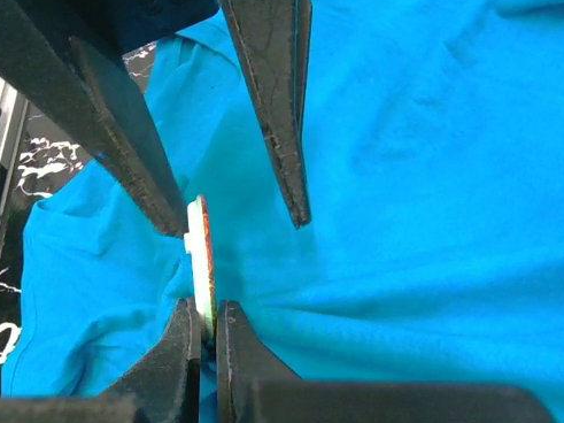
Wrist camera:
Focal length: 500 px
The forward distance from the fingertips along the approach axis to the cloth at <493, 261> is 4.2 cm.
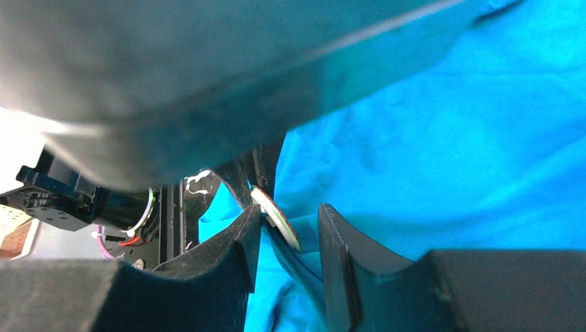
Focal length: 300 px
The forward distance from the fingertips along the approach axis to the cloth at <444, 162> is 4.8 cm.
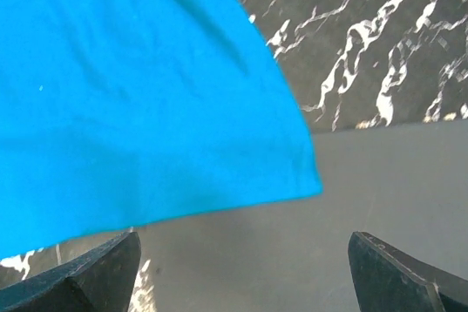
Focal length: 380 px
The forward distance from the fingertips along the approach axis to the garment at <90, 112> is 19.0 cm.
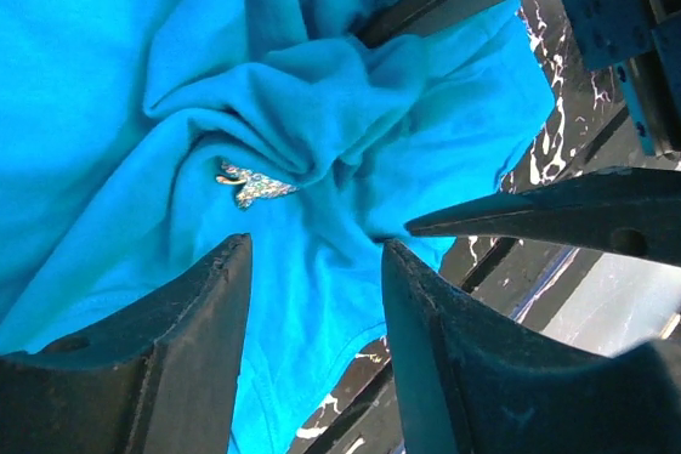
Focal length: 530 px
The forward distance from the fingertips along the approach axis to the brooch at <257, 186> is 3.8 cm.
